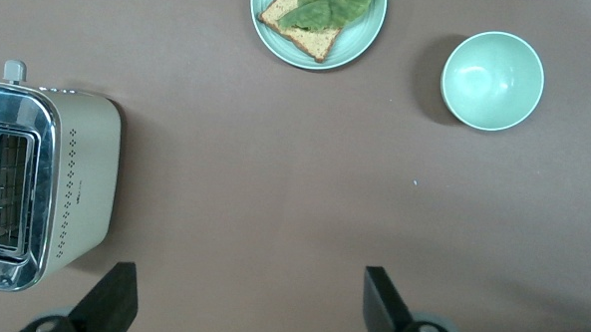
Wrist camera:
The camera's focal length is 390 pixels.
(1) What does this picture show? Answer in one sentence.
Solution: A robot gripper's view looks down on a table with a toaster, an empty bowl, and a plate holding bread and a green leaf.
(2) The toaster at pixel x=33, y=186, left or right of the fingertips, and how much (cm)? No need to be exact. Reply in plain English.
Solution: The horizontal offset in the image from the tool tip to the toaster at pixel x=33, y=186 is 28 cm to the left.
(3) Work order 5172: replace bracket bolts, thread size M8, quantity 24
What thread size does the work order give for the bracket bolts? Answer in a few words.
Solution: M8
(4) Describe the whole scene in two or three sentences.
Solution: A plain brownish-grey surface is seen from above, with a cream and chrome toaster at the left and an empty light green bowl at the upper right. At the top, a pale green plate partly out of view holds a slice of bread with a green leaf on it. Two dark gripper fingers reach in from the bottom edge.
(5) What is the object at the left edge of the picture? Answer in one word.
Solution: Toaster
